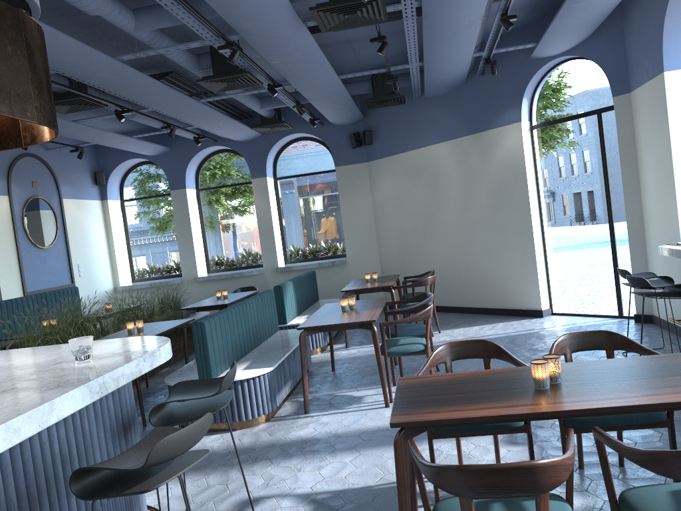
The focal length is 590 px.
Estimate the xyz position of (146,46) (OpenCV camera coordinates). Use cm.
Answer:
(-221, -239, 673)

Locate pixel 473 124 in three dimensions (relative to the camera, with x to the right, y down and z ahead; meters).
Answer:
(1.94, -1.92, 8.60)

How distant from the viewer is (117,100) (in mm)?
8088

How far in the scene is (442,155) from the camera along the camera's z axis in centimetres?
917

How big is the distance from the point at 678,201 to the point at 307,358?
4.13m

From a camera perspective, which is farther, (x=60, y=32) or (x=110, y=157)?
(x=110, y=157)

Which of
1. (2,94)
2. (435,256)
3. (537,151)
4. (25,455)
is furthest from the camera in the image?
(435,256)

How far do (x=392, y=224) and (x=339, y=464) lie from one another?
6723mm

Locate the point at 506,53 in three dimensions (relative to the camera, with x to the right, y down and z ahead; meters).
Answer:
(2.25, -2.74, 8.01)

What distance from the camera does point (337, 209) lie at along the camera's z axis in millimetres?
11270

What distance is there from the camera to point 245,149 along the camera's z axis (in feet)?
35.9

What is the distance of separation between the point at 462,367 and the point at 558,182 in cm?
327

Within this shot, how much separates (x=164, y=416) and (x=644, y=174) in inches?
234

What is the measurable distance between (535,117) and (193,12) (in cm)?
500

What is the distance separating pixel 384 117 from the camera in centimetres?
1011

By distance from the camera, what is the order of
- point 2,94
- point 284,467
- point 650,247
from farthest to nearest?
point 650,247 > point 284,467 > point 2,94

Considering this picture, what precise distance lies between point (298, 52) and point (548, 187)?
13.1 feet

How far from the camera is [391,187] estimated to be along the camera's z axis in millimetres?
10206

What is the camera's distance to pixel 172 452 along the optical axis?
2.00 metres

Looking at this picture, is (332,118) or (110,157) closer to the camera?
(332,118)

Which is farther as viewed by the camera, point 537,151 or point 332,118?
point 332,118

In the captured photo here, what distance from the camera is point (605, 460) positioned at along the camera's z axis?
217 centimetres

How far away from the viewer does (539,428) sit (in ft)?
13.6
